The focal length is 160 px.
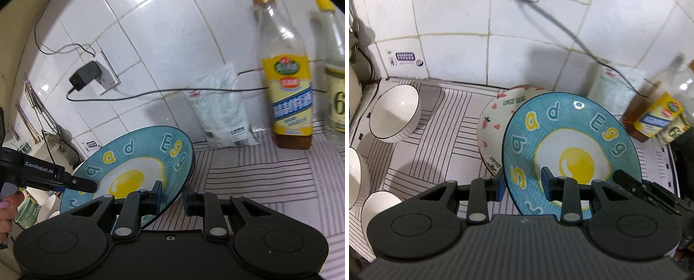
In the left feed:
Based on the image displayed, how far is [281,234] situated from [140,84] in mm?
346

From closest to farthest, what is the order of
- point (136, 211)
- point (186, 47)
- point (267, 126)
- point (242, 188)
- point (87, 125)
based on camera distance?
point (136, 211) → point (242, 188) → point (186, 47) → point (267, 126) → point (87, 125)

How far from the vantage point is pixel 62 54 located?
318mm

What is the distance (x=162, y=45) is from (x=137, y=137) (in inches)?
6.86

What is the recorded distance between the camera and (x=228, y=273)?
36 millimetres

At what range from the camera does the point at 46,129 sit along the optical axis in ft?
1.87

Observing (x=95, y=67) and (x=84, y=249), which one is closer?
(x=84, y=249)

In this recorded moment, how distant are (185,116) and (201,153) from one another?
0.09 metres

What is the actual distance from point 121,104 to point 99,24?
0.677 feet

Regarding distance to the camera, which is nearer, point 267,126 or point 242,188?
point 242,188

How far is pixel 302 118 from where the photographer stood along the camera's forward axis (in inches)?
7.03

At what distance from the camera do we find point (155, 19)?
0.22 meters

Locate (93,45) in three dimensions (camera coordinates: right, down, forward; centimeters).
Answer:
(-17.3, -23.0, 28.7)

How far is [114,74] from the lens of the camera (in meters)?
0.33

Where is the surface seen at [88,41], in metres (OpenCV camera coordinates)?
(-0.185, -0.243, 0.281)

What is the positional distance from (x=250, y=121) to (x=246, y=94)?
0.06m

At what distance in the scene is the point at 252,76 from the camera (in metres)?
0.24

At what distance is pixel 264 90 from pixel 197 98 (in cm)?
12.9

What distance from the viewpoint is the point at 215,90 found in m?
0.25

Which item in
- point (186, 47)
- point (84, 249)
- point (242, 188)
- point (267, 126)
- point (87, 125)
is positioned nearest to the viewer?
point (84, 249)

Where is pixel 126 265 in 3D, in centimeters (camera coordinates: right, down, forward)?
(-1.4, 3.7, 4.0)

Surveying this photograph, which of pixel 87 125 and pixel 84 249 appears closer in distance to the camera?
pixel 84 249

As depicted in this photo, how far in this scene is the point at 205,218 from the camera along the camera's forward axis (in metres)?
0.07
